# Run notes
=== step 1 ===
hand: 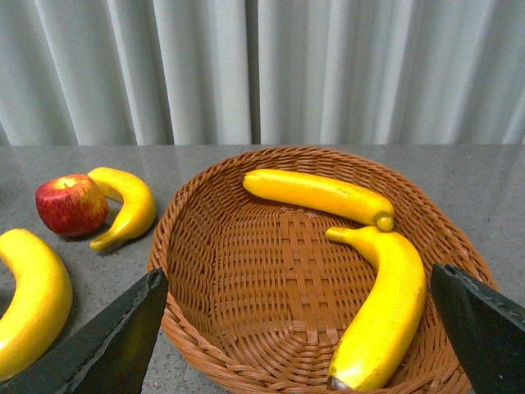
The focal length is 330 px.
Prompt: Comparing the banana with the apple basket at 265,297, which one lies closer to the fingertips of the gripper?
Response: apple basket

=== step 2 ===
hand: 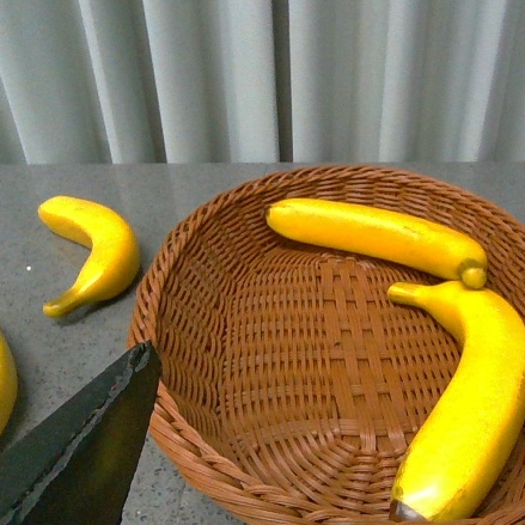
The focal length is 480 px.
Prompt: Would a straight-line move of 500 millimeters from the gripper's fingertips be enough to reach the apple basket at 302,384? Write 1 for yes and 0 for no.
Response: 1

